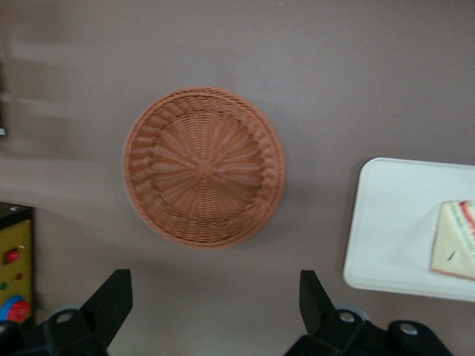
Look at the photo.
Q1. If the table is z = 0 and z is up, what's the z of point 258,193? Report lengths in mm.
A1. 26mm

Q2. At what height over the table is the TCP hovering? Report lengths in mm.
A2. 407mm

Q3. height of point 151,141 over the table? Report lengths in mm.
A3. 24mm

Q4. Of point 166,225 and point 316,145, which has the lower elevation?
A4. Point 316,145

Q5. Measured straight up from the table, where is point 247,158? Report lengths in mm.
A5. 15mm

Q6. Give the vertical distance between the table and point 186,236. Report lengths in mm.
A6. 44mm

